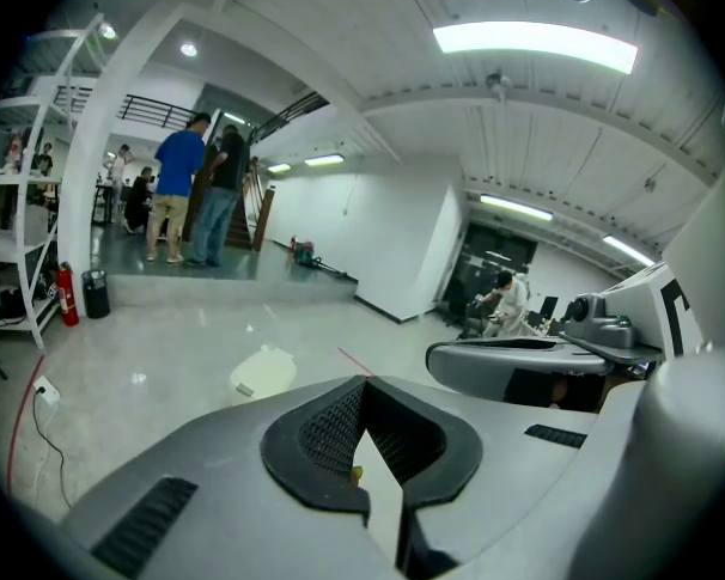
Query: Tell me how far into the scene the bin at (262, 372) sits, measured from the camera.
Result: 0.65 m
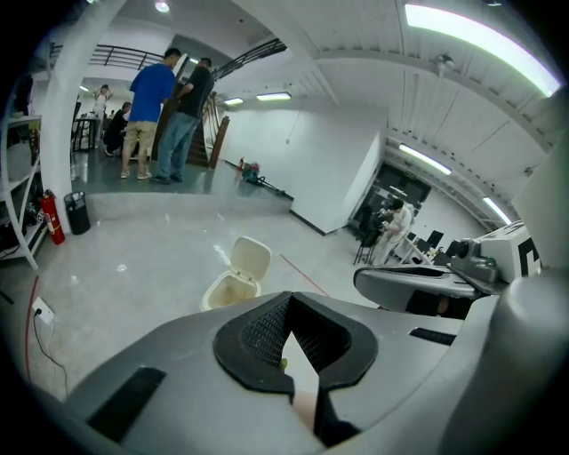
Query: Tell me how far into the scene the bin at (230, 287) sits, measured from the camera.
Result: 0.69 m
